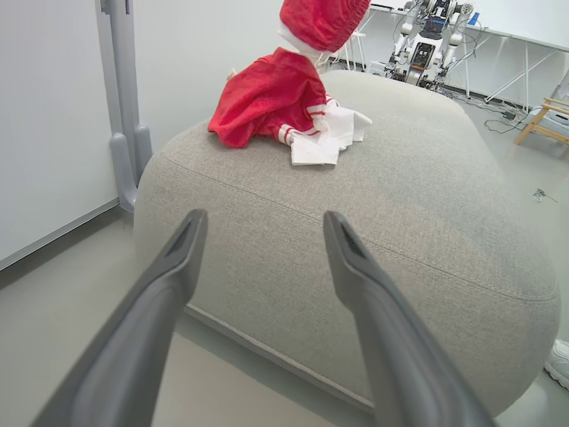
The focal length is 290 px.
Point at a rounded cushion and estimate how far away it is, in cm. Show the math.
Pixel: (351, 196)
Edges: (176, 135), (558, 331)
Size in pixels = sqrt((558 - 176)^2 + (331 - 135)^2) = 429 px
Physical size ≈ 50.2 cm
Distance from the camera = focal length * physical size / size in pixels = 290 * 50.2 / 429 = 33.9 cm
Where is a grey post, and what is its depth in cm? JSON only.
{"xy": [123, 89], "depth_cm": 60.7}
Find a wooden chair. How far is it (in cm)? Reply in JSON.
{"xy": [565, 121], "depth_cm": 213.1}
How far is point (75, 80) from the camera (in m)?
0.507
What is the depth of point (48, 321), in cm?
50.0
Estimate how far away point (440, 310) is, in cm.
28.2
